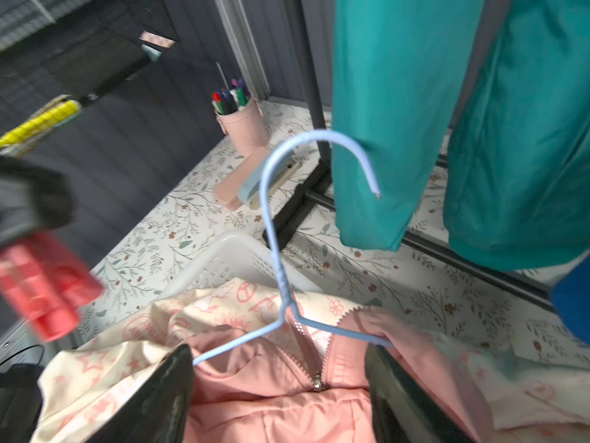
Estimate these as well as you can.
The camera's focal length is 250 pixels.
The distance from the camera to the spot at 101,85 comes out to 379 millimeters.
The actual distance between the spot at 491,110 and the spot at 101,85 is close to 503 millimeters.
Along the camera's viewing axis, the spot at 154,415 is 67 millimeters out.
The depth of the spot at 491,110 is 158 millimeters.
